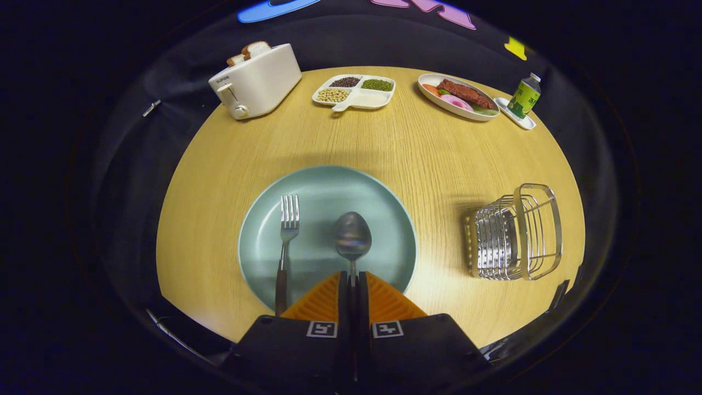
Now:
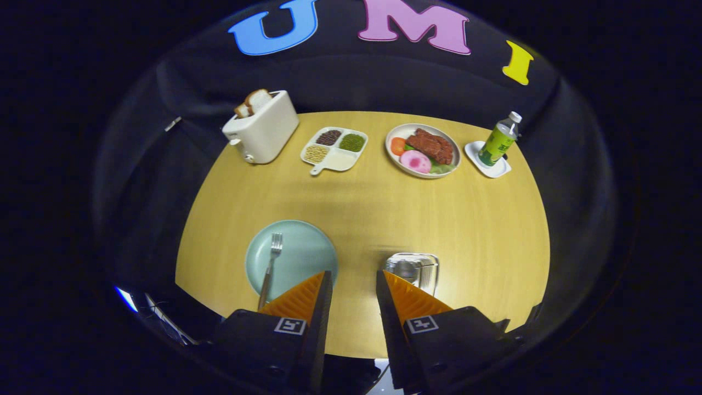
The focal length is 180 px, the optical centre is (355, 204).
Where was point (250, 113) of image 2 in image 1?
[247, 59]
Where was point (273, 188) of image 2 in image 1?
[276, 138]
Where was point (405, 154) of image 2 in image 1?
[443, 97]
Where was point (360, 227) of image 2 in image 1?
[422, 172]
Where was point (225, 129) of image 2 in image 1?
[213, 78]
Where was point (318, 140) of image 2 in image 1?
[332, 85]
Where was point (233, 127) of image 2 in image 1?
[225, 72]
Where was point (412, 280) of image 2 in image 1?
[506, 237]
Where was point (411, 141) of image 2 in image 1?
[444, 86]
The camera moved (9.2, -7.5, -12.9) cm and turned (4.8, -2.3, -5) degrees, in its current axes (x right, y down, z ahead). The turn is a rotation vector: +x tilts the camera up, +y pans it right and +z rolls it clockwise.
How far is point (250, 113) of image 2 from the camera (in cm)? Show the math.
Same point in image 1: (247, 59)
Lens distortion: too large to triangulate
Depth by eye ≈ 34.9 cm
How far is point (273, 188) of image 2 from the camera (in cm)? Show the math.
Same point in image 1: (276, 138)
Lens distortion: too large to triangulate
Depth by eye ≈ 42.5 cm
